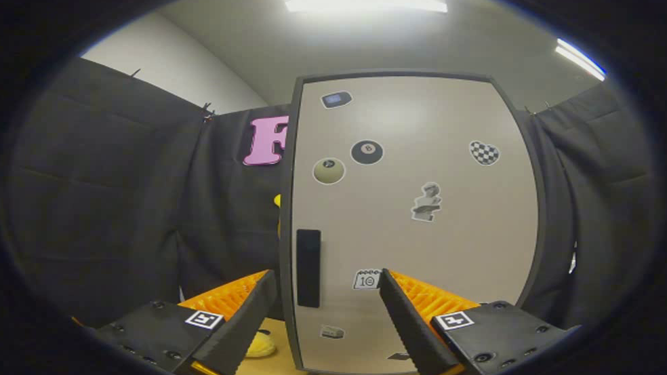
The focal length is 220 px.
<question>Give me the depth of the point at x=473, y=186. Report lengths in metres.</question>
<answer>I'd estimate 0.250 m.</answer>
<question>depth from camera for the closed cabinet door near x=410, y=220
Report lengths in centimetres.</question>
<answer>26.1 cm or so.</answer>
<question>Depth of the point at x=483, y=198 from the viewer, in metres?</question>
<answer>Close to 0.242 m.</answer>
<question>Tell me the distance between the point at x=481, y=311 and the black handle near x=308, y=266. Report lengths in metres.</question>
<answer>Straight line: 0.234 m.</answer>
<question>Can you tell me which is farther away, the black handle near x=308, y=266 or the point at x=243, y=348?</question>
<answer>The black handle near x=308, y=266 is the farther one.</answer>
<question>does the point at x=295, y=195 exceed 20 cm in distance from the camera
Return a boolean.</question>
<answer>true</answer>
